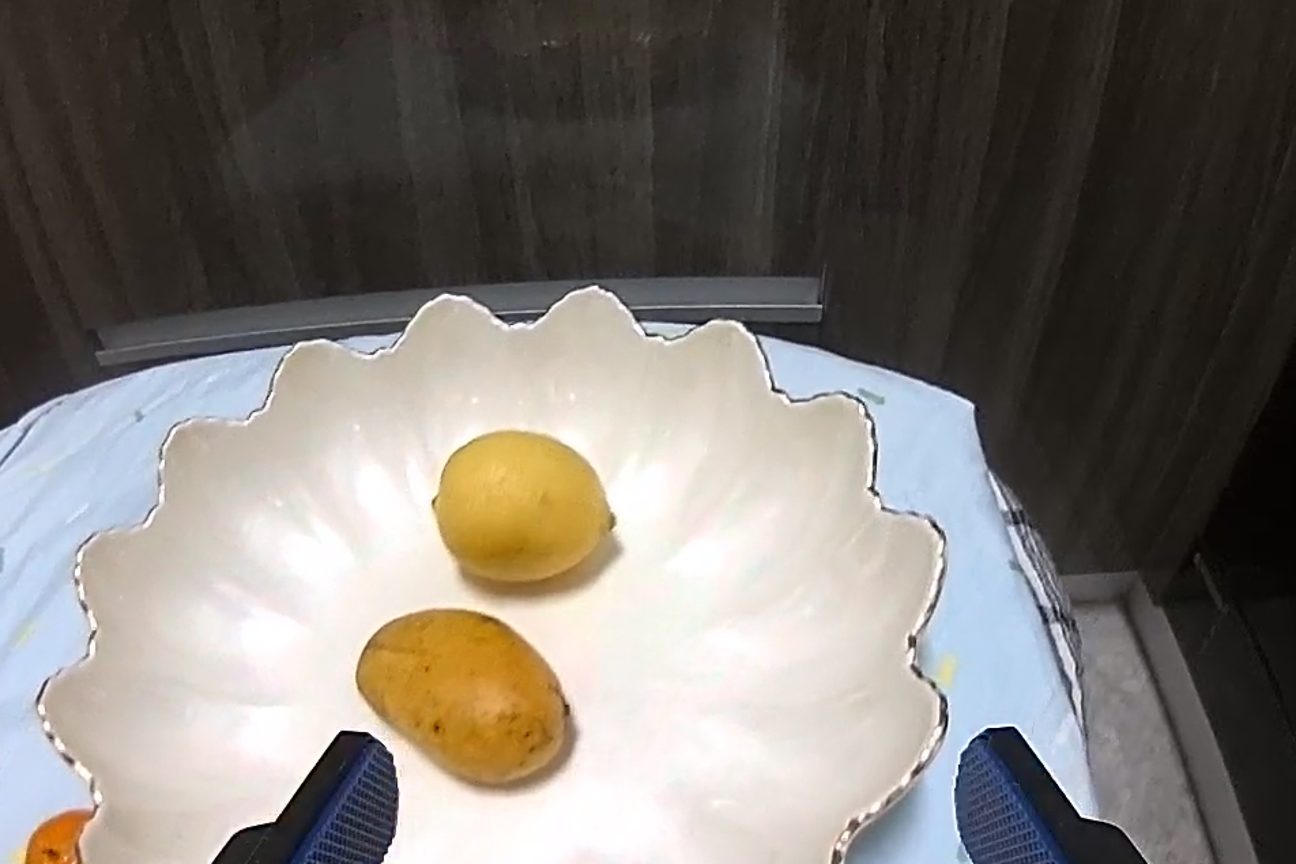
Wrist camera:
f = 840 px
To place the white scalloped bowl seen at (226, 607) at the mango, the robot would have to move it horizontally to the right in the image.
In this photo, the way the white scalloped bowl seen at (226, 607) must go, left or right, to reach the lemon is right.
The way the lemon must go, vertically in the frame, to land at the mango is down.
